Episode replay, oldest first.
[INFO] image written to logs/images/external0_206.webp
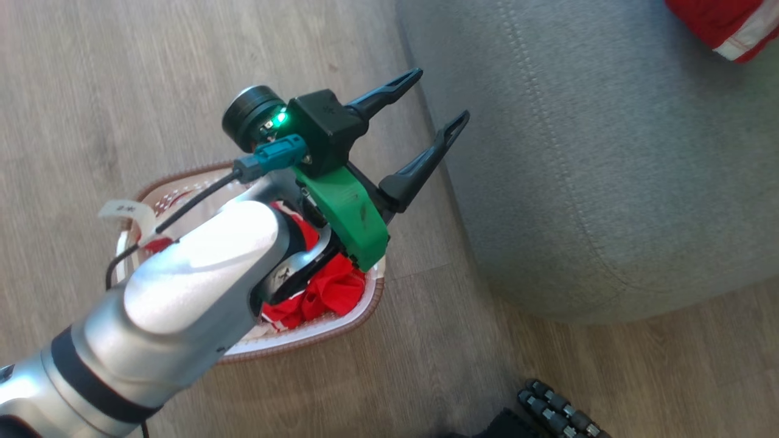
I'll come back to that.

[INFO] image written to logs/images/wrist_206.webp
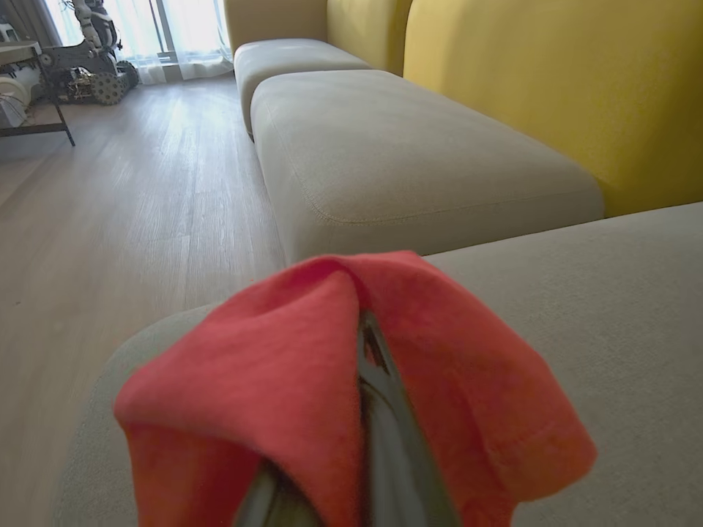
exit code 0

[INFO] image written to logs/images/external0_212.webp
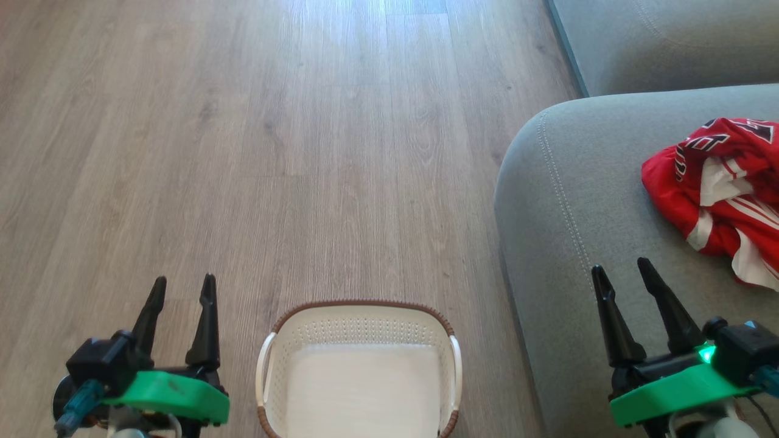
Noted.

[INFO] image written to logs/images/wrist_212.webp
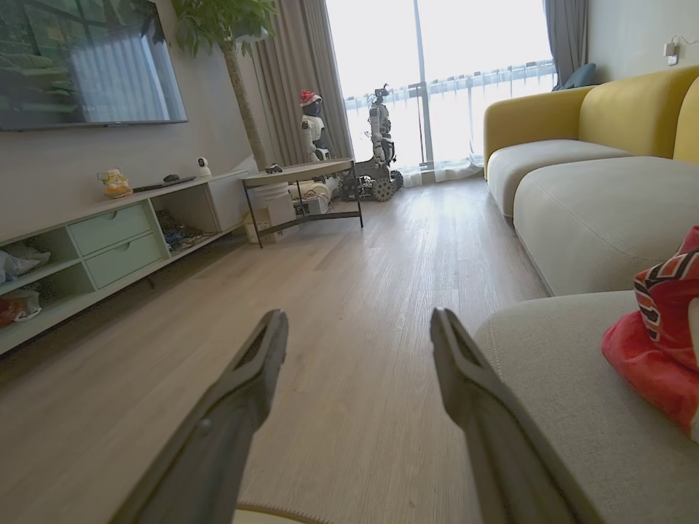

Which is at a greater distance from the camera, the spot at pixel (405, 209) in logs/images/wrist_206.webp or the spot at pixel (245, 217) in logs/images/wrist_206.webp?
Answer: The spot at pixel (245, 217) in logs/images/wrist_206.webp
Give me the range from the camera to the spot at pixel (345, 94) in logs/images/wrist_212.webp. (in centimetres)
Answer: ~381.9 centimetres
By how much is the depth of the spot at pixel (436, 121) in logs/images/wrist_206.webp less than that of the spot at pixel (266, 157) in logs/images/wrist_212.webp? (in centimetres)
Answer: 228.3 centimetres
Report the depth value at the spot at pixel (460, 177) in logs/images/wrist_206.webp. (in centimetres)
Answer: ~60.4 centimetres
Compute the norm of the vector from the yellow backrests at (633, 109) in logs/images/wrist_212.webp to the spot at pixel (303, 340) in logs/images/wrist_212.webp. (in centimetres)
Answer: ~184.1 centimetres
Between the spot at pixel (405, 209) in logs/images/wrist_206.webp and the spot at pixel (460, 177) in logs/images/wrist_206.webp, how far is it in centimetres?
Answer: ~12.6 centimetres
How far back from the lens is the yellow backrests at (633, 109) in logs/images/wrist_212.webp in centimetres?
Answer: ~165.5 centimetres
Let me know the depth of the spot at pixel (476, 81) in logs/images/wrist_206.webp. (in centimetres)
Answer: ~97.1 centimetres
